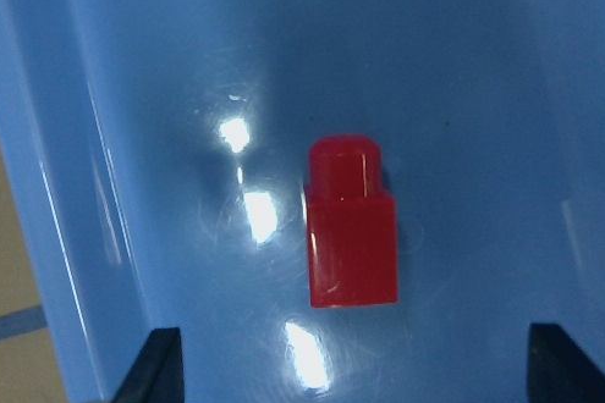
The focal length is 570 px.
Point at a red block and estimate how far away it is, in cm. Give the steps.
Location: (352, 236)
Opposite edges: (307, 223), (396, 217)
Size in the image = sqrt((396 - 307)^2 + (223 - 217)^2) = 89 px
Physical size: about 3.1 cm
Depth = focal length * physical size / size in the image = 570 * 3.1 / 89 = 19.9 cm
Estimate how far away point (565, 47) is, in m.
0.220
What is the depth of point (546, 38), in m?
0.220
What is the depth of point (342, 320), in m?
0.231
